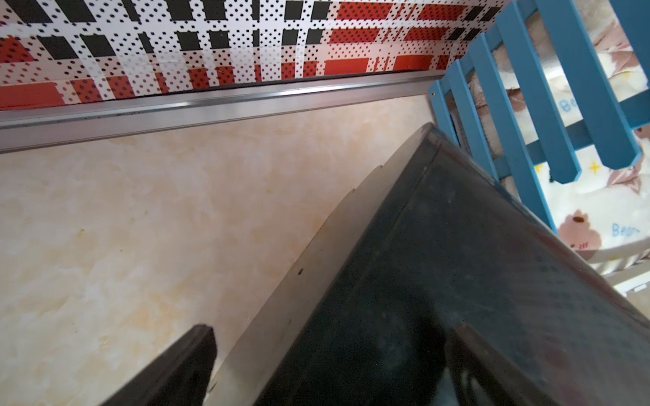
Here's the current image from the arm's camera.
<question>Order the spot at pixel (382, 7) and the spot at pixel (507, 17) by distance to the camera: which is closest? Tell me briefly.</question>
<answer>Looks like the spot at pixel (507, 17).</answer>
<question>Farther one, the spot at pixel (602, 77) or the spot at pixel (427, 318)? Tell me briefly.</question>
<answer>The spot at pixel (602, 77) is the more distant one.</answer>
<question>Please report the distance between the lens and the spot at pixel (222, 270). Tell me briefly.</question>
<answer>The spot at pixel (222, 270) sits about 10.1 in away.</answer>
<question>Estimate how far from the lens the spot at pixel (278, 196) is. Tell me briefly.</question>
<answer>Around 11.3 in.</answer>
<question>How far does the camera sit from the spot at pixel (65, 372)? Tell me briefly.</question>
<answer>About 8.3 in.</answer>
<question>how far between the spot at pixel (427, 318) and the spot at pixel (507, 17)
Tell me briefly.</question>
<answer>The distance is about 11.7 in.</answer>
